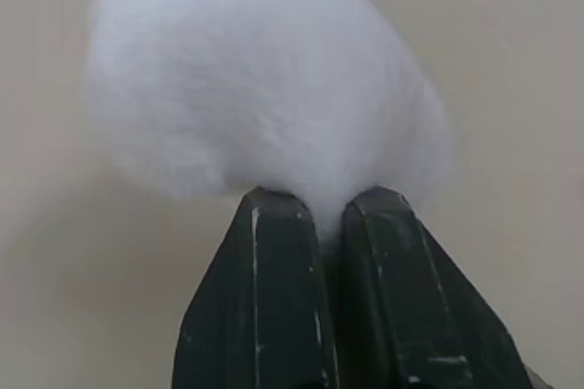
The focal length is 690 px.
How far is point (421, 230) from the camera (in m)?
0.077
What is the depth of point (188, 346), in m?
0.067
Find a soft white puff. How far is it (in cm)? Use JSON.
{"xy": [244, 68], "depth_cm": 8.9}
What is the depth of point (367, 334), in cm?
6.7
